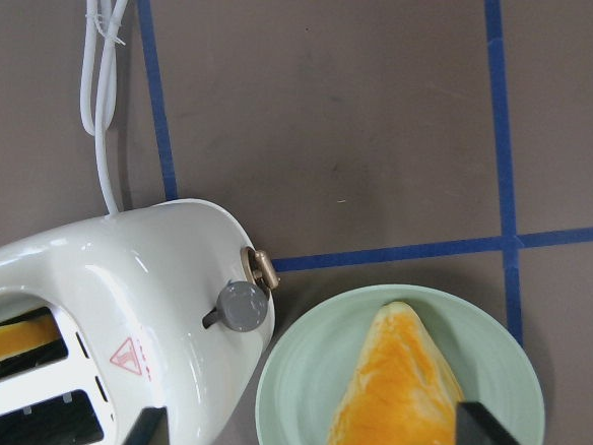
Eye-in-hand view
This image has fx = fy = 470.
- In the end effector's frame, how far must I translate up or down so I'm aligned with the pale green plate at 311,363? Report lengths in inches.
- You'd move 2.1 inches down.
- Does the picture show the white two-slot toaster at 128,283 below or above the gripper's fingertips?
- In the picture, the white two-slot toaster at 128,283 is above the gripper's fingertips.
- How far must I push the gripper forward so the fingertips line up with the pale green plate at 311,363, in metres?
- I'd say 0.189 metres.
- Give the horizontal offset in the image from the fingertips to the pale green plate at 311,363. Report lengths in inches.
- About 0.6 inches right, I think.
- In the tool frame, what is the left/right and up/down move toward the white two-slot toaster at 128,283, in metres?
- You'd move 0.073 metres left and 0.036 metres up.
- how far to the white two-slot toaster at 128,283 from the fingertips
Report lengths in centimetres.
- 9.2 centimetres away.
